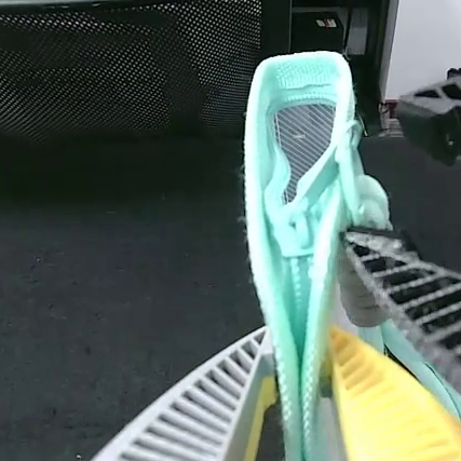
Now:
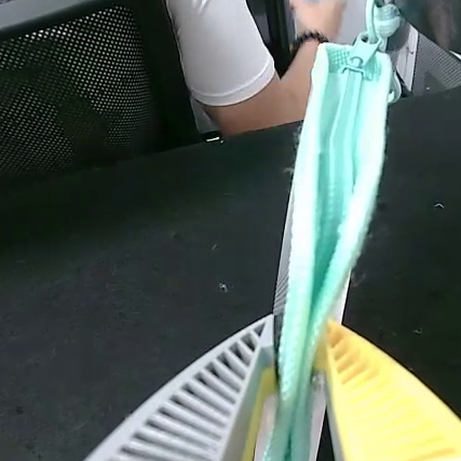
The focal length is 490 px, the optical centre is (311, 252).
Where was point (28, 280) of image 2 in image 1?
[115, 233]
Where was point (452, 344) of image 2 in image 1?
out of view
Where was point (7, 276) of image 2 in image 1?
[96, 226]
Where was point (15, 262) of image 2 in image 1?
[106, 215]
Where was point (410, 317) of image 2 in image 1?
out of view
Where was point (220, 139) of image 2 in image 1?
hidden
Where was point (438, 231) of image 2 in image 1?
out of view
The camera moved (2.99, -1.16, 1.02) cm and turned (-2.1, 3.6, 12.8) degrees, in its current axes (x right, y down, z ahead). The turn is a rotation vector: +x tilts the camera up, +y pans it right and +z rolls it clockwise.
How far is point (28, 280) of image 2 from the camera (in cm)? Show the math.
Match in image 1: (115, 233)
Lens distortion: small
With the camera's turn undone = (115, 233) rotated by (2.1, -3.6, -12.8) degrees = (77, 263)
Shift in x = 77 − 28 = 49 px
Pixels from centre = 77 − 311 = -234 px
Depth = (focal length × move right − pixels from centre × move ahead) / shift = (490 × 2.99 − (-234) × 1.02) / 49 = (1465.1 − (-238.68)) / 49 = 1703.78 / 49 = 34.8 cm
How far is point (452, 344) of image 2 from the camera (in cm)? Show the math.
Match in image 1: out of view, so can't triangulate
Depth ≈ 30.5 cm
